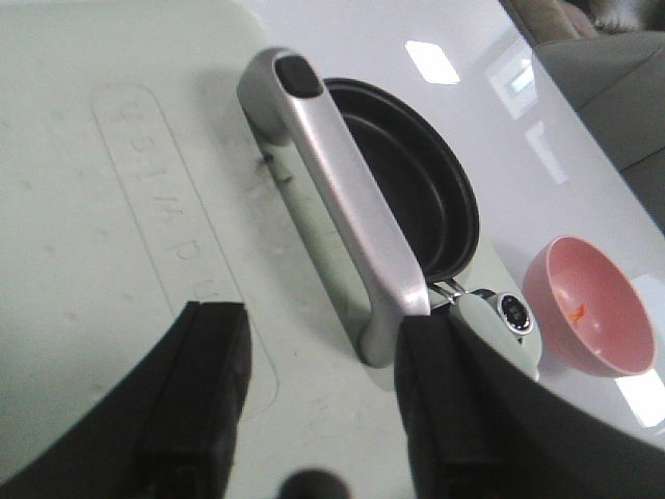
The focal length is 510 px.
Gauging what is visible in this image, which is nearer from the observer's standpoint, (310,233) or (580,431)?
(580,431)

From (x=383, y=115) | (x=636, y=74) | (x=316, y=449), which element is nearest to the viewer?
(x=316, y=449)

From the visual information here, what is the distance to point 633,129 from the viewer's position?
0.877 m

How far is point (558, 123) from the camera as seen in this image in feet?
2.548

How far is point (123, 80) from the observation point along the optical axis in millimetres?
222

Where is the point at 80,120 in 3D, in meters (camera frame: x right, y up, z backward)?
(-0.103, 0.043, -0.208)

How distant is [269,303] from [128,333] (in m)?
0.053

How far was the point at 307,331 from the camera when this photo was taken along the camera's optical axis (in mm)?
204

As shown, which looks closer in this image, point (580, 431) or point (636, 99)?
point (580, 431)

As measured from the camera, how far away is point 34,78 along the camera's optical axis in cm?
20.8

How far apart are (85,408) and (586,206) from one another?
2.197ft

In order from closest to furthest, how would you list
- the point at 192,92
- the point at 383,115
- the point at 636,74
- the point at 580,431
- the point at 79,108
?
the point at 580,431
the point at 79,108
the point at 192,92
the point at 383,115
the point at 636,74

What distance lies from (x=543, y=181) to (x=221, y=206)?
1.782 ft

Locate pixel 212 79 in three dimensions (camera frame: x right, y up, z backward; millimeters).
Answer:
(-57, 69, -240)

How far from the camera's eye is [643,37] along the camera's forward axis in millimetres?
881

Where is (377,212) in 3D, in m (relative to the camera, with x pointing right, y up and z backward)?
(0.017, 0.005, -0.198)

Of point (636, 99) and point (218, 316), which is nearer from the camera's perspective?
point (218, 316)

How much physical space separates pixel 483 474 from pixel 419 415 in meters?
0.015

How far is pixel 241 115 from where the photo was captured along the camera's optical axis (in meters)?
0.238

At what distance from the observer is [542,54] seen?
0.854m

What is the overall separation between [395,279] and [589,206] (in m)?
0.597

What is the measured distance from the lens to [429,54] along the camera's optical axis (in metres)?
0.660

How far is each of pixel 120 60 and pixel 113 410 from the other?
0.189 meters
